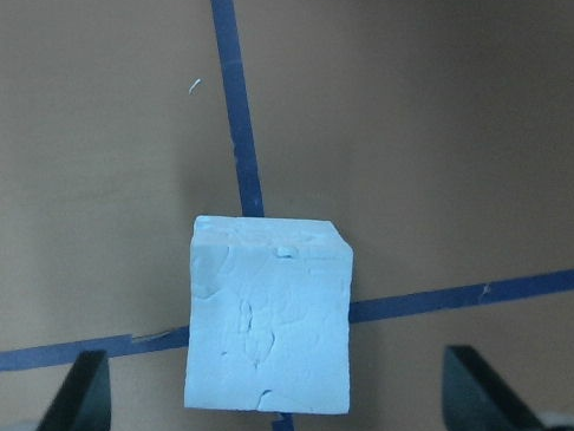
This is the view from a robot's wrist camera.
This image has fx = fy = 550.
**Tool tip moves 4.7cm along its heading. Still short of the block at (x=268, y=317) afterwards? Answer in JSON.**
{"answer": false}

